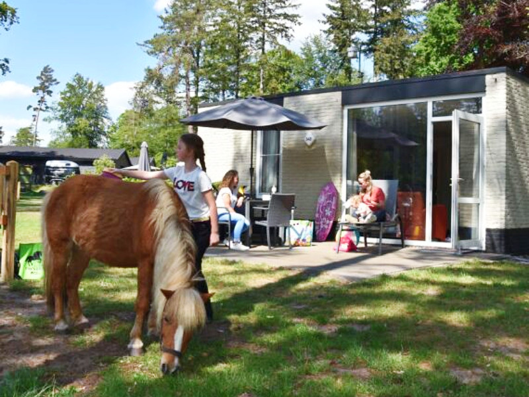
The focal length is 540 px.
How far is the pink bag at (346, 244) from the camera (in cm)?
868.8
